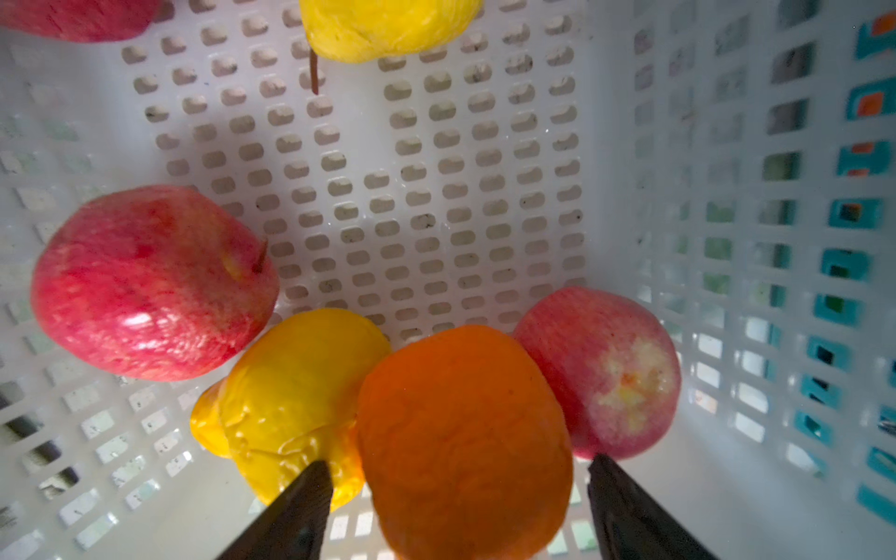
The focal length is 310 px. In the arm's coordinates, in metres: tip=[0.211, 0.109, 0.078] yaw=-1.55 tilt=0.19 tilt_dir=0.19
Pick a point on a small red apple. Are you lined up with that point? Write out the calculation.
Small red apple: pixel (157, 284)
Going straight down, the gripper lands at: (455, 363)
Error right in the image: about -0.081 m
Error up in the image: about 0.053 m
Image right, in the arm's axes = (cos(yaw), sin(yaw)) = (cos(-1.55), sin(-1.55)) = (0.021, -1.000)
Image up, in the arm's axes = (-sin(yaw), cos(yaw)) = (1.000, 0.021)
Move = error right * image right + error up * image up = -0.081 * (0.021, -1.000) + 0.053 * (1.000, 0.021) = (0.051, 0.082) m
New position = tip + move = (0.211, 0.109) + (0.051, 0.082) = (0.262, 0.191) m
Distance to move = sqrt(0.051^2 + 0.082^2) = 0.097 m
Lined up (within 0.02 m)? 0.097 >= 0.02, so no
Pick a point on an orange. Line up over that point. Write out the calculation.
Orange: pixel (465, 446)
Going straight down, the gripper lands at: (455, 363)
Error right in the image: about 0.003 m
Error up in the image: about 0.022 m (as if seen from straight overhead; perspective puts the point's pixel below the landing spot)
Image right, in the arm's axes = (cos(yaw), sin(yaw)) = (cos(-1.55), sin(-1.55)) = (0.021, -1.000)
Image up, in the arm's axes = (-sin(yaw), cos(yaw)) = (1.000, 0.021)
Move = error right * image right + error up * image up = 0.003 * (0.021, -1.000) + 0.022 * (1.000, 0.021) = (0.022, -0.003) m
New position = tip + move = (0.211, 0.109) + (0.022, -0.003) = (0.233, 0.106) m
Distance to move = sqrt(0.022^2 + (-0.003)^2) = 0.022 m
Already lined up (within 0.02 m)? 0.022 >= 0.02, so no
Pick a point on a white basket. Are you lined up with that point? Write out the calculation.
White basket: pixel (542, 156)
Going straight down, the gripper lands at: (455, 363)
Error right in the image: about 0.036 m
Error up in the image: about 0.089 m
Image right, in the arm's axes = (cos(yaw), sin(yaw)) = (cos(-1.55), sin(-1.55)) = (0.021, -1.000)
Image up, in the arm's axes = (-sin(yaw), cos(yaw)) = (1.000, 0.021)
Move = error right * image right + error up * image up = 0.036 * (0.021, -1.000) + 0.089 * (1.000, 0.021) = (0.090, -0.034) m
New position = tip + move = (0.211, 0.109) + (0.090, -0.034) = (0.301, 0.075) m
Distance to move = sqrt(0.090^2 + (-0.034)^2) = 0.096 m
Lined up (within 0.02 m)? 0.096 >= 0.02, so no
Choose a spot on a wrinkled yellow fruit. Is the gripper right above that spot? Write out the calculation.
Wrinkled yellow fruit: pixel (356, 31)
Going straight down, the gripper lands at: (455, 363)
Error right in the image: about -0.029 m
Error up in the image: about 0.118 m
Image right, in the arm's axes = (cos(yaw), sin(yaw)) = (cos(-1.55), sin(-1.55)) = (0.021, -1.000)
Image up, in the arm's axes = (-sin(yaw), cos(yaw)) = (1.000, 0.021)
Move = error right * image right + error up * image up = -0.029 * (0.021, -1.000) + 0.118 * (1.000, 0.021) = (0.117, 0.031) m
New position = tip + move = (0.211, 0.109) + (0.117, 0.031) = (0.328, 0.140) m
Distance to move = sqrt(0.117^2 + 0.031^2) = 0.121 m
Lined up (within 0.02 m)? 0.121 >= 0.02, so no
